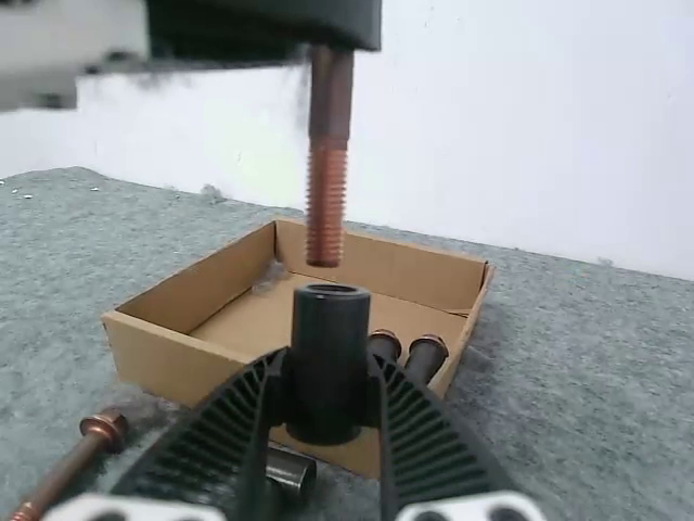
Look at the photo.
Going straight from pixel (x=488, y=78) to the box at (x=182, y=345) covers 31.4 centimeters.
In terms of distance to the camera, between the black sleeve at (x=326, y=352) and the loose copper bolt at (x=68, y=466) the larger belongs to the loose copper bolt.
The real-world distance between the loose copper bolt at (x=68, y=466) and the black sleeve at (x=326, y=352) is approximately 13.8 centimeters.
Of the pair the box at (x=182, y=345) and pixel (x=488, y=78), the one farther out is pixel (x=488, y=78).
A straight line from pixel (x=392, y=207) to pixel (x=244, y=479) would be 39.7 centimeters long.
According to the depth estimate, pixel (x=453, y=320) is 30.5 centimeters from the camera.
